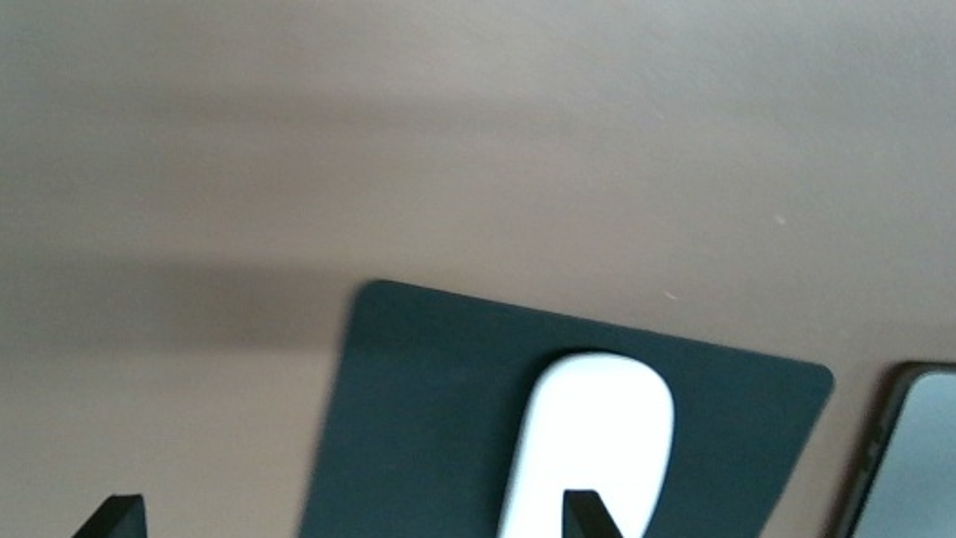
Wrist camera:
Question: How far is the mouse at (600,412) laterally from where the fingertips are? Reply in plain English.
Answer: Something like 87mm right.

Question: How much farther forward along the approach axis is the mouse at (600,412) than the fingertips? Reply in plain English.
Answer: Approx. 106mm.

